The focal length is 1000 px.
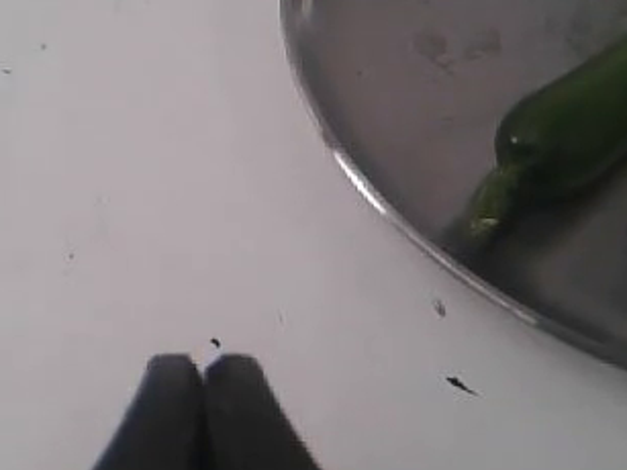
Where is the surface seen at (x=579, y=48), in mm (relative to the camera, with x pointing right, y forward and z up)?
(80, 316, 57)

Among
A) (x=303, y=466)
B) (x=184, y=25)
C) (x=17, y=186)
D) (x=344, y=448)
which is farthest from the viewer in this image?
(x=184, y=25)

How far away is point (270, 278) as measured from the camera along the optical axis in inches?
9.78

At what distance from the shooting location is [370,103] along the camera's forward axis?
289 mm

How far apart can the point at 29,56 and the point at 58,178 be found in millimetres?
50

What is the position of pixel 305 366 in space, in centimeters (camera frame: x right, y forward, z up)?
(-0.2, 23.4, -3.0)

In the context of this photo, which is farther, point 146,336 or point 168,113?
point 168,113

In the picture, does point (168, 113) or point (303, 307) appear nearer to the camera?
point (303, 307)

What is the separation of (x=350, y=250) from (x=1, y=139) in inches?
3.88

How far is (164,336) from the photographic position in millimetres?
233

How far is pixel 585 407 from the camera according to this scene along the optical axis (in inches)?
9.40

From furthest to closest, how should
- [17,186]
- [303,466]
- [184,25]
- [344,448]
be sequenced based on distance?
1. [184,25]
2. [17,186]
3. [344,448]
4. [303,466]

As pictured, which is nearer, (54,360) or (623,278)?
(54,360)

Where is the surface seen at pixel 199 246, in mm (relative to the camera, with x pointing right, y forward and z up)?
(-29, 251, -3)

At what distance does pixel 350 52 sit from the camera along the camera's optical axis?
0.986 ft

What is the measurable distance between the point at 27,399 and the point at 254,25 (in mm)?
143

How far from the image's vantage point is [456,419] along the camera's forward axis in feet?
0.760

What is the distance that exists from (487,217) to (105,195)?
0.324 feet

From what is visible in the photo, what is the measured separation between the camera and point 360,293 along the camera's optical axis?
250mm

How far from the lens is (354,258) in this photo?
256 mm

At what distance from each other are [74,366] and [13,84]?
0.096 metres

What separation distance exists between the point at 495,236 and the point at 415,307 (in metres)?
0.031

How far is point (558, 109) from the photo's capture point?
0.914 feet
